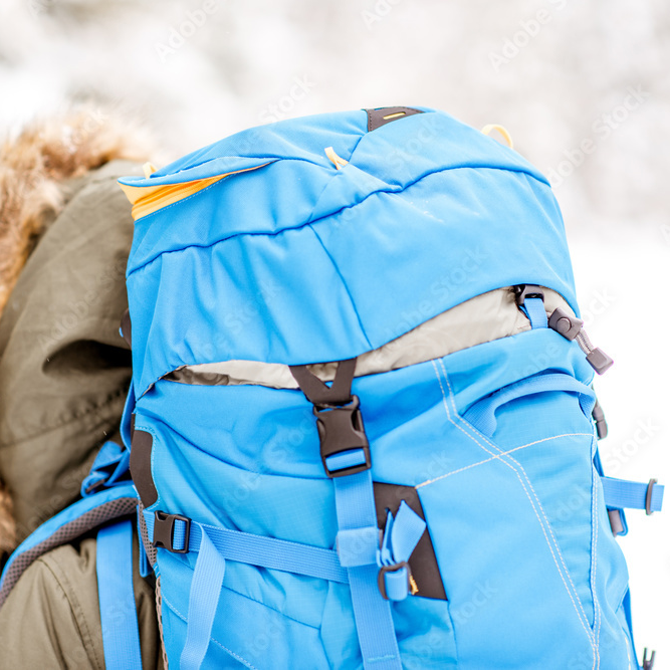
Query: For the hood of jacket at (13, 338) and the backpack lid at (329, 240), which is farther from the camera?
Result: The hood of jacket, by depth.
Query: Tell me the distance between the camera and the point at (263, 462). Answer in cm.
Result: I'd say 43.3 centimeters.
Query: How far does the hood of jacket at (13, 338) sit from the backpack lid at (329, 240) (cm)?
Result: Approximately 31.0 centimeters.
Query: depth of the point at (185, 420)
Answer in cm.
Result: 45.5 centimeters, roughly.
Query: What's the range from the camera to the point at (9, 492) (cm)?
Result: 60.0 centimeters.
Query: Compute the depth of the point at (311, 480) in camera coordinates. Answer in cm.
Result: Its depth is about 42.1 centimeters.
Query: Straight-line distance, the point at (9, 492) to the point at (185, 420) (cm)?
Result: Roughly 24.4 centimeters in a straight line.
